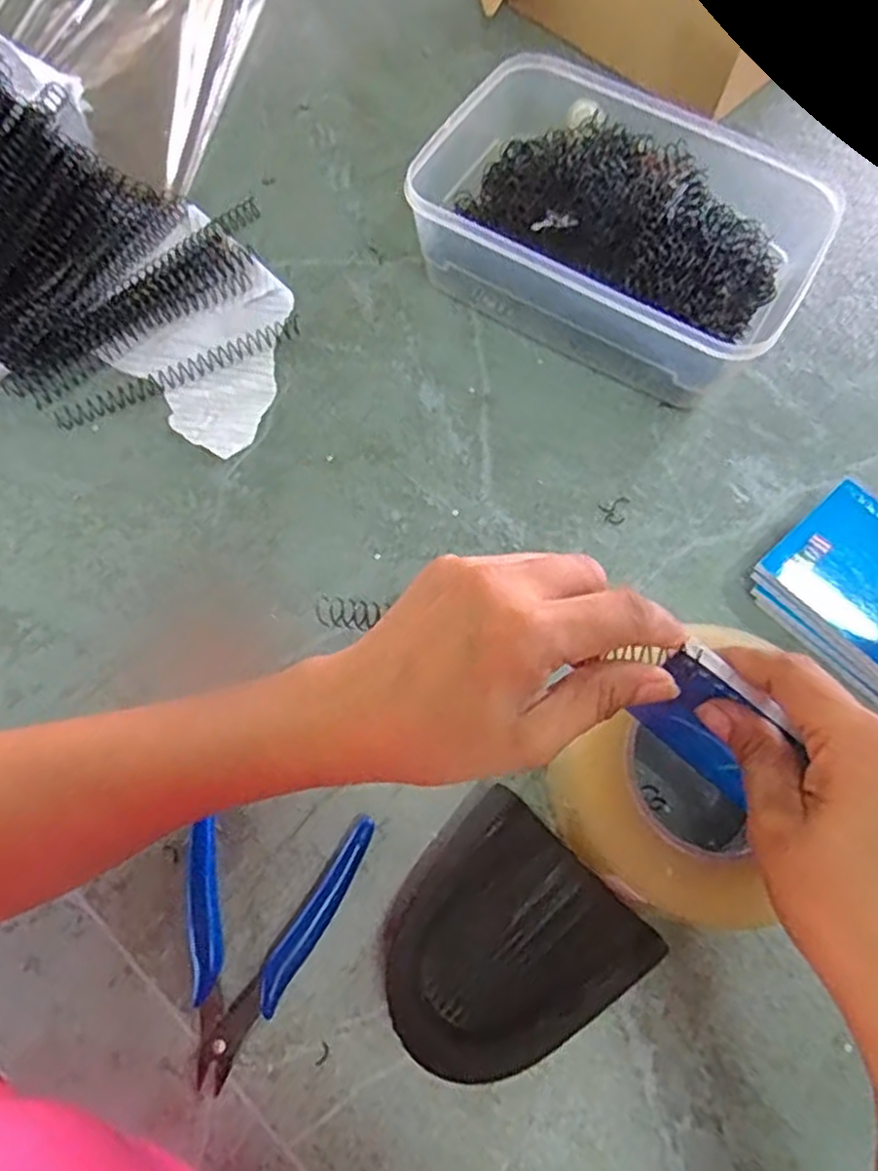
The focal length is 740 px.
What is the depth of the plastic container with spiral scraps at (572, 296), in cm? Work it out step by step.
Edges: (434, 134), (795, 316)
Actual size: about 25.7 cm
Size in the image = sqrt((795 - 434)^2 + (316 - 134)^2) = 404 px
Distance = focal length * actual size / size in the image = 740 * 25.7 / 404 = 47.1 cm
